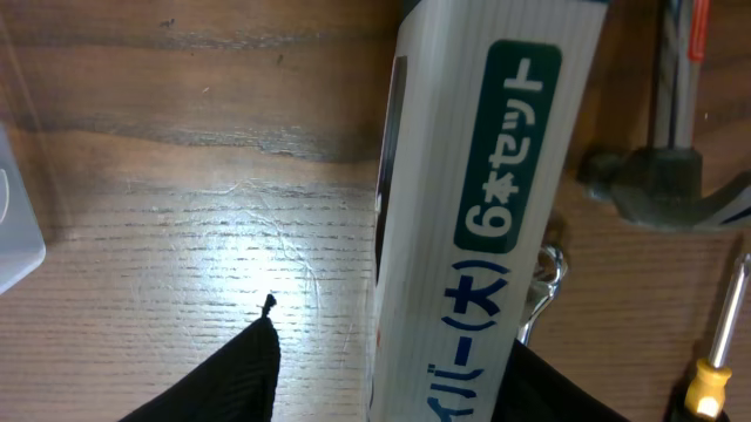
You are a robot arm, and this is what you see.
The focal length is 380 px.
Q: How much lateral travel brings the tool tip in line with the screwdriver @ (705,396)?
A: 5.4 inches to the right to line up with the screwdriver @ (705,396).
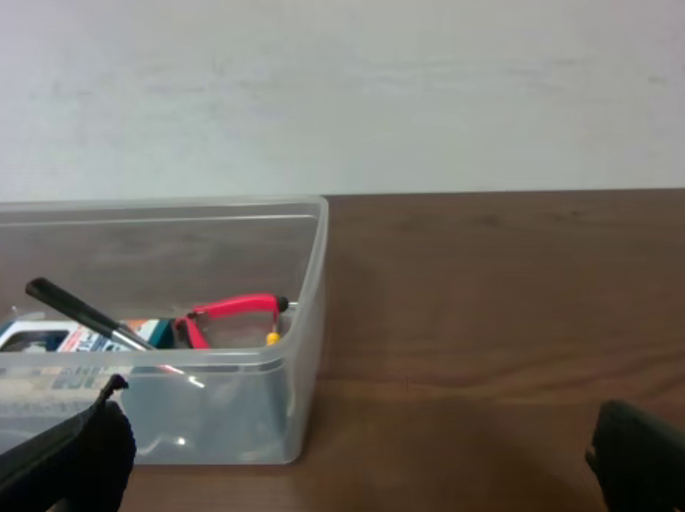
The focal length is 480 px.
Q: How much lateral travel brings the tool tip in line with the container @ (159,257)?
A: 6.7 inches to the left to line up with the container @ (159,257).
